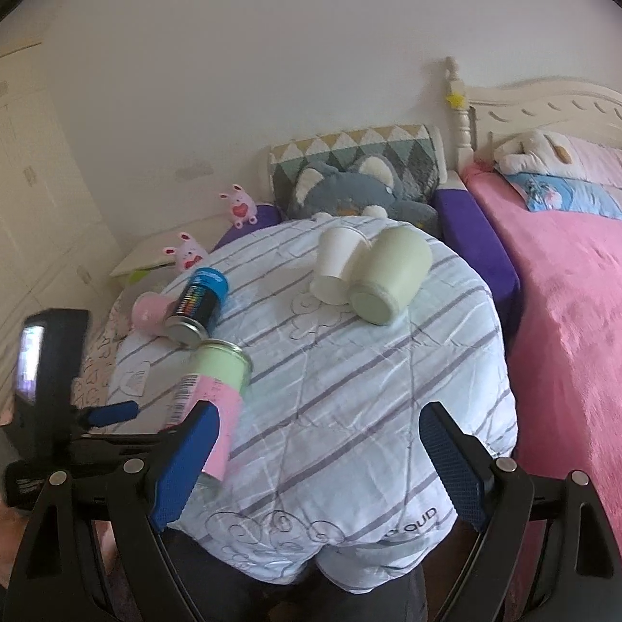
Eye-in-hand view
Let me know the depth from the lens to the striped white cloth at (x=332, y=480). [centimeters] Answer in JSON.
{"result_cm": 21.5}

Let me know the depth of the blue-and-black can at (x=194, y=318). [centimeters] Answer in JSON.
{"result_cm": 34.3}

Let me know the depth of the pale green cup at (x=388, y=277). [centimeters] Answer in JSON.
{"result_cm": 29.6}

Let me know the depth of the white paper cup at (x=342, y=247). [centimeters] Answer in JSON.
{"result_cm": 35.6}

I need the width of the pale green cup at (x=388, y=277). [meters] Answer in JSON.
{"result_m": 0.071}

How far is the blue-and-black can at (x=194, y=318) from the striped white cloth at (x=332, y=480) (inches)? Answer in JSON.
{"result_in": 9.8}

